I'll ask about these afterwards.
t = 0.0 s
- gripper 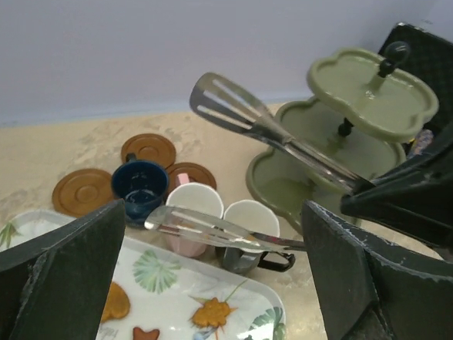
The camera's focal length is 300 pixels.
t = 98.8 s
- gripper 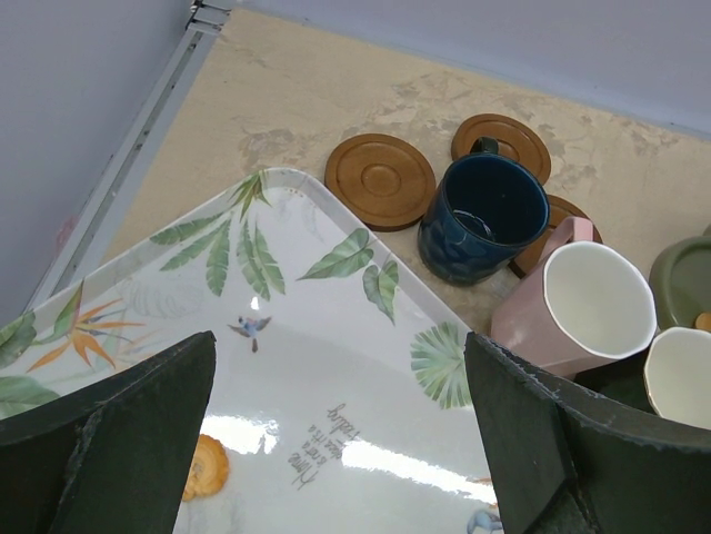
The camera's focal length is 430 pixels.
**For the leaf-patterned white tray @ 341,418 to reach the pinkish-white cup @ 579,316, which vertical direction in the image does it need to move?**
up

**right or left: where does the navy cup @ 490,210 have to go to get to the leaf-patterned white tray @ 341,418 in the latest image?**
left

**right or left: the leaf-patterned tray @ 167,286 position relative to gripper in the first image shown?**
left

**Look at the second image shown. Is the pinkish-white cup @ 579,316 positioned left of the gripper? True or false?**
False

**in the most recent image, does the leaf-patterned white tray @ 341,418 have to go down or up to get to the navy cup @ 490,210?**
up

